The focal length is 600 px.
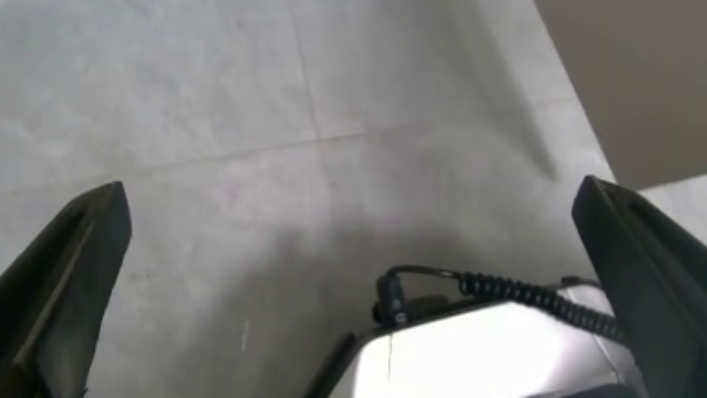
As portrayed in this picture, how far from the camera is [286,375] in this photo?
0.753 meters

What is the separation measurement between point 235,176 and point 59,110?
0.239 metres

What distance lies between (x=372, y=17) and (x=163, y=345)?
52.6 cm

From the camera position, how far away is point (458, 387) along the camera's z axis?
0.536 metres

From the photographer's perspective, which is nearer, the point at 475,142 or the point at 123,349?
the point at 123,349

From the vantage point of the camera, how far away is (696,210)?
911 mm

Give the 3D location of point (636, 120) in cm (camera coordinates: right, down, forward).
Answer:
(27.4, -7.6, 59.9)

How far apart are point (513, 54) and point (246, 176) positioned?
1.401 ft

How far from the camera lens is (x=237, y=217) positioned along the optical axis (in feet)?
2.520

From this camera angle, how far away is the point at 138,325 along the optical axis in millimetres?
723

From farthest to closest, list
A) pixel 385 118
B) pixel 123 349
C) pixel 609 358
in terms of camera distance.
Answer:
1. pixel 385 118
2. pixel 123 349
3. pixel 609 358

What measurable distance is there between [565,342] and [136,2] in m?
0.664

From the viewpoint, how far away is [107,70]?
2.489 feet

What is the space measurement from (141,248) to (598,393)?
21.34 inches

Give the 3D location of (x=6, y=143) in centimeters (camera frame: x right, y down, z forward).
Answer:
(-43.8, -6.9, 71.8)

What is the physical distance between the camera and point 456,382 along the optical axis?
53.5 centimetres

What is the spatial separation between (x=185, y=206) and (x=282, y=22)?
284 mm

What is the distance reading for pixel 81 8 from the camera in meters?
0.764

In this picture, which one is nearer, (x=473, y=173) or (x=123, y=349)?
(x=123, y=349)

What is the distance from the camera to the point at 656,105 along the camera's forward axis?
57.9 centimetres

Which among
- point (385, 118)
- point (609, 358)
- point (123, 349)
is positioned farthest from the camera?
point (385, 118)

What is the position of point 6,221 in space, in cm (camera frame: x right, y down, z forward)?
(-43.3, 2.7, 70.5)
